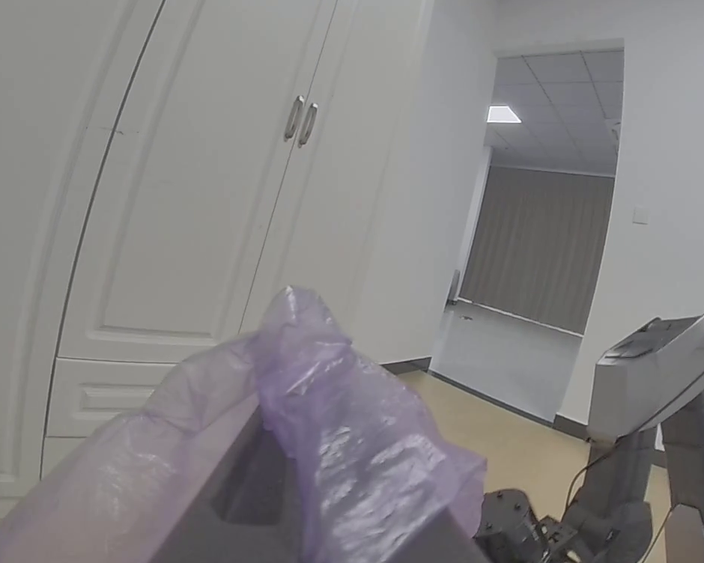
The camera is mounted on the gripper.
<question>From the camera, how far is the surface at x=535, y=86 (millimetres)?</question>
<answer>3832 mm, roughly.</answer>
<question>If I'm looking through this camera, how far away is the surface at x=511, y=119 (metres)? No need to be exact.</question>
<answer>About 4.88 m.</answer>
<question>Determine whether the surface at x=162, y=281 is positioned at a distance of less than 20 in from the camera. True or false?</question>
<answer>false</answer>
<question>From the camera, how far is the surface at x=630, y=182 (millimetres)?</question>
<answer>The depth is 1964 mm.</answer>
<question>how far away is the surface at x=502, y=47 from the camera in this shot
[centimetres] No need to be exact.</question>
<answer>Looks like 252 cm.</answer>
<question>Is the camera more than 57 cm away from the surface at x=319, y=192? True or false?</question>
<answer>true</answer>
